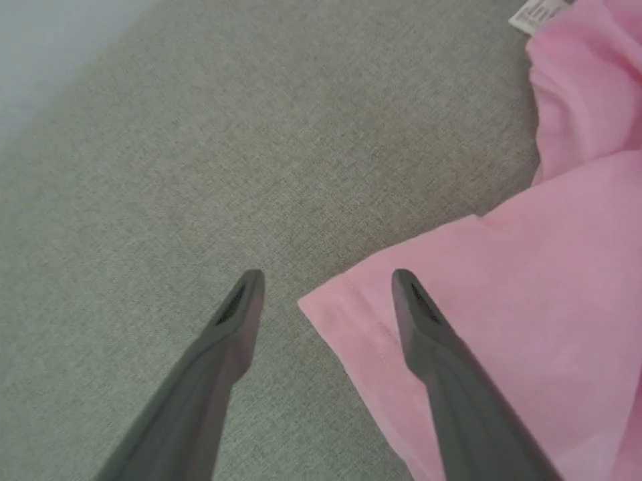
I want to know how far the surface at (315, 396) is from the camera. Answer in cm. It's about 14.1 centimetres away.
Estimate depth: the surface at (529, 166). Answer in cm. The surface at (529, 166) sits about 13.9 centimetres away.
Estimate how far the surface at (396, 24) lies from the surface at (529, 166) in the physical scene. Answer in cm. approx 10.2 centimetres
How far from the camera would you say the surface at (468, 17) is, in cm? The surface at (468, 17) sits about 16.0 centimetres away.
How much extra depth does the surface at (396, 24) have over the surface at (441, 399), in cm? 10.0 centimetres more distance.
